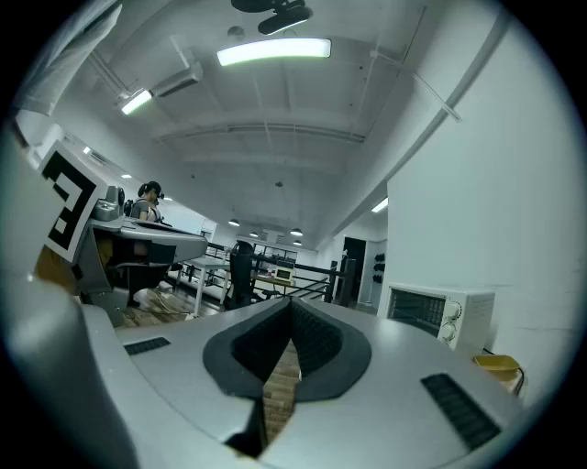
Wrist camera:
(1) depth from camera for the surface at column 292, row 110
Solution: Judging by eye, the surface at column 292, row 110 is 1.90m from the camera.
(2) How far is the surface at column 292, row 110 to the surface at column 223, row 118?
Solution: The real-world distance between the surface at column 292, row 110 and the surface at column 223, row 118 is approximately 1.40m.
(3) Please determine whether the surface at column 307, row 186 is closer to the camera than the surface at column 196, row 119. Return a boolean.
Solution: false
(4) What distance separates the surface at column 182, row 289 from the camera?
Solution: Seen from the camera, the surface at column 182, row 289 lies at a depth of 2.32m.
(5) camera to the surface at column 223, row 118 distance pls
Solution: The surface at column 223, row 118 has a depth from the camera of 2.13m.
